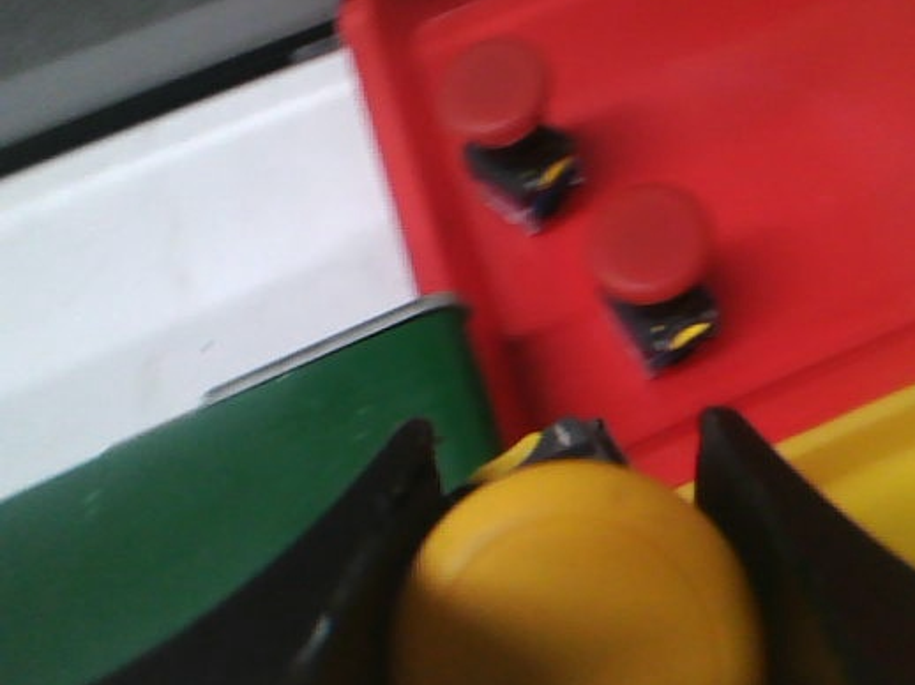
Suppose you skip the yellow button at column 571, row 576 except when it is nearer the camera than the red button at column 649, row 249. Do you skip the yellow button at column 571, row 576? Return JSON.
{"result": "no"}

To move the red button at column 649, row 249 away from the middle of the image, do I slide it right or left? Return JSON.
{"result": "right"}

